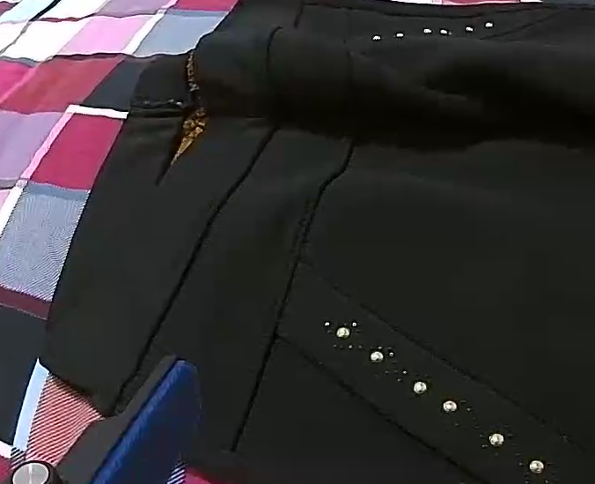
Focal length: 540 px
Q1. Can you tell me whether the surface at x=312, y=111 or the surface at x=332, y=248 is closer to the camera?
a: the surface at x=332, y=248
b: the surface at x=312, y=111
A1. a

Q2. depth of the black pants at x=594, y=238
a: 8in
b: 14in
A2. a

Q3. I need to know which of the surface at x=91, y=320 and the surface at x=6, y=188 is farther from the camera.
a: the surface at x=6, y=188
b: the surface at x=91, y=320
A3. a

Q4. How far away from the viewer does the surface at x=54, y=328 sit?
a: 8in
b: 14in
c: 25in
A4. a

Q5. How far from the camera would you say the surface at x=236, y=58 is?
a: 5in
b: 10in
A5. b

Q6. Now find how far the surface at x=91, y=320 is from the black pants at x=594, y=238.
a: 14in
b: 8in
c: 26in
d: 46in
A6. b

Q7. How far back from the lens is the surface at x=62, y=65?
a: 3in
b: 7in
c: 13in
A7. c

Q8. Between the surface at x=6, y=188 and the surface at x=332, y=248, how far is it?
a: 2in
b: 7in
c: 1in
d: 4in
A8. b

